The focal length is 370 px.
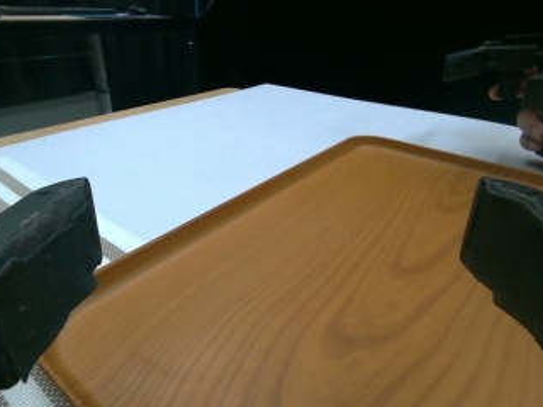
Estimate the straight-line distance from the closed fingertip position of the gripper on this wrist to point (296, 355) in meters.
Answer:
0.081

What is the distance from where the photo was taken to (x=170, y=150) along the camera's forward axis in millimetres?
390

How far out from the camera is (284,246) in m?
0.241

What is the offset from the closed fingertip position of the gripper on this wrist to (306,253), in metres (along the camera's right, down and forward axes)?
(0.017, 0.025, 0.122)

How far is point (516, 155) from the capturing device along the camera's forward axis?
0.437m

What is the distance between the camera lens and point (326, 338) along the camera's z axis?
0.176m

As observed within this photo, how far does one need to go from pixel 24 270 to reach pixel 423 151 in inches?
15.70

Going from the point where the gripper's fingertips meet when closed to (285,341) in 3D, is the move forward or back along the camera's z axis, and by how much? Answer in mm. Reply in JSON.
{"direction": "forward", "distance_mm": 59}

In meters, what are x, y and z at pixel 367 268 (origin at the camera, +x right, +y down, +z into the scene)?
(0.058, 0.039, 0.225)

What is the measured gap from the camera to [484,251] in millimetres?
79

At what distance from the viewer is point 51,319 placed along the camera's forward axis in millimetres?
66

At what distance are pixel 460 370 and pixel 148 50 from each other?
1.529 m

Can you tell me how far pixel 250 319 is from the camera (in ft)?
0.599

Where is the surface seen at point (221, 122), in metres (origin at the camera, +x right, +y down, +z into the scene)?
(-0.067, -0.107, 0.486)

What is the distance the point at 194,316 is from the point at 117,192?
0.524 feet

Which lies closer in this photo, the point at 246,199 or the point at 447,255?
the point at 447,255

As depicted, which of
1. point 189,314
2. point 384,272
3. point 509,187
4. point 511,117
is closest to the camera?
point 509,187

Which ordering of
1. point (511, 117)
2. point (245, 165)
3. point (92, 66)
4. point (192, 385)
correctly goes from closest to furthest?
point (192, 385) < point (245, 165) < point (511, 117) < point (92, 66)

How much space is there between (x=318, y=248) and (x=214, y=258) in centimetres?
6.7

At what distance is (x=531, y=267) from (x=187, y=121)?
461mm

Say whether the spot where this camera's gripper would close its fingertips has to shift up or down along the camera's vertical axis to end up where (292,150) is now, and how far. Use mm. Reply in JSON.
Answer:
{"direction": "up", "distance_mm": 66}

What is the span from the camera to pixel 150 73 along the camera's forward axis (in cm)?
145.7

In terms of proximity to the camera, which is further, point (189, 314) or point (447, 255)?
point (447, 255)

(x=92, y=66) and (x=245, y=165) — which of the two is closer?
(x=245, y=165)

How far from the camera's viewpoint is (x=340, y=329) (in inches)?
7.12

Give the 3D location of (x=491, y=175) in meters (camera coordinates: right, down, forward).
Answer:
(0.212, -0.027, 0.365)

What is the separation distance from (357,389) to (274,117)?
1.371 ft
